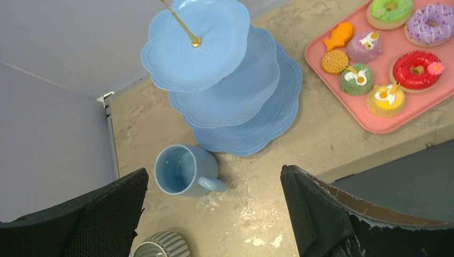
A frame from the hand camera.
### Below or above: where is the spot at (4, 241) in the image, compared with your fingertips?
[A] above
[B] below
B

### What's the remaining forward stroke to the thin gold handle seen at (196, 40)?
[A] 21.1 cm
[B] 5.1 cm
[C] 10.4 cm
A

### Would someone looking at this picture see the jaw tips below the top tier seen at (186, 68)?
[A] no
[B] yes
B

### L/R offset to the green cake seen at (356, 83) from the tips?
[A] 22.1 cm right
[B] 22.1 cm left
A

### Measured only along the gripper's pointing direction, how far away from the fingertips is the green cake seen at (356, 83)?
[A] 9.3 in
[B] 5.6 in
A

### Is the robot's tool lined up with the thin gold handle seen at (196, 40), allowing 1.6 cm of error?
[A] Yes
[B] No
B

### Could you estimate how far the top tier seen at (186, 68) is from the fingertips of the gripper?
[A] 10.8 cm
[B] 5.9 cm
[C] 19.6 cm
C

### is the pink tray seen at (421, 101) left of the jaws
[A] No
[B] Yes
A

